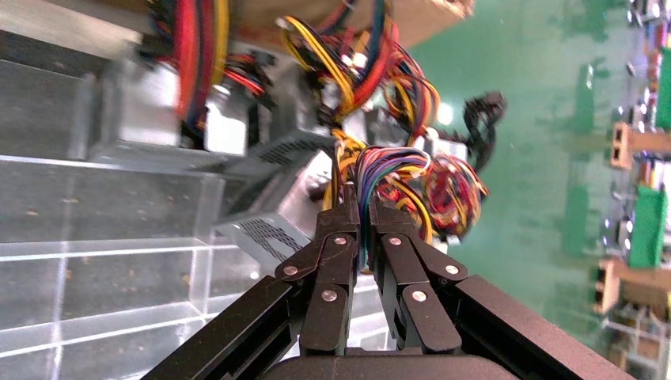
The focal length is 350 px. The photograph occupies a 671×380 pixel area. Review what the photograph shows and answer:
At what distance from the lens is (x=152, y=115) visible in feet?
0.728

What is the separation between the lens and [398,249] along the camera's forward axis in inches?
4.42

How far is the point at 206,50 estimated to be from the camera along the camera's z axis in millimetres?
187

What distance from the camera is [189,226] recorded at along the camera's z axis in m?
0.392

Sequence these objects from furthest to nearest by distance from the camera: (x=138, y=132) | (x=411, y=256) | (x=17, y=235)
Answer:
(x=17, y=235) → (x=138, y=132) → (x=411, y=256)

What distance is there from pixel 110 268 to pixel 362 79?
307 millimetres

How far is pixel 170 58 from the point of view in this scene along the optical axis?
0.728ft

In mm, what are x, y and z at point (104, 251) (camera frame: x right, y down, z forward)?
(-230, 57, 338)

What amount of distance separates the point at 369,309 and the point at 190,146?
42.0 centimetres

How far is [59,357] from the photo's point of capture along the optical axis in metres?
0.323

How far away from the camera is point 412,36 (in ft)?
1.426

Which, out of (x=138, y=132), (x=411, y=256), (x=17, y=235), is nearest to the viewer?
(x=411, y=256)

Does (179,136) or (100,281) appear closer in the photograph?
(179,136)

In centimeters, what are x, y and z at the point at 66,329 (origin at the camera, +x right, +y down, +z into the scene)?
(-25.7, 12.9, 32.3)

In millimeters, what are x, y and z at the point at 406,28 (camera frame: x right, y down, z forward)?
(83, -200, 416)

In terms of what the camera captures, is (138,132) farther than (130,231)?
No

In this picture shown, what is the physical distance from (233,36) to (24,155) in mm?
234

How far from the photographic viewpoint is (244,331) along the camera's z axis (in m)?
0.082

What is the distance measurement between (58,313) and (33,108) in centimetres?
18.6

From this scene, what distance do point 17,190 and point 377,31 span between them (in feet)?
1.079

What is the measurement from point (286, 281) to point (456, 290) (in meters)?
0.048

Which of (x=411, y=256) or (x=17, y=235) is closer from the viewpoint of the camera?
(x=411, y=256)

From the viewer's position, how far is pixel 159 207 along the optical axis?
1.210 ft
